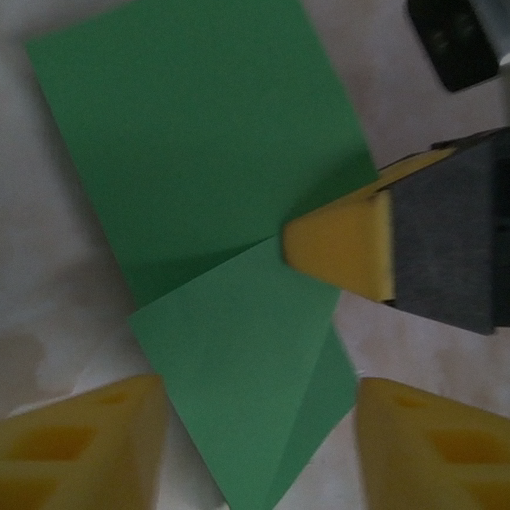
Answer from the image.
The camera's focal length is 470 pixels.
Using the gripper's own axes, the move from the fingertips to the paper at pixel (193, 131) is 2 centimeters to the left, 3 centimeters up and 9 centimeters forward.
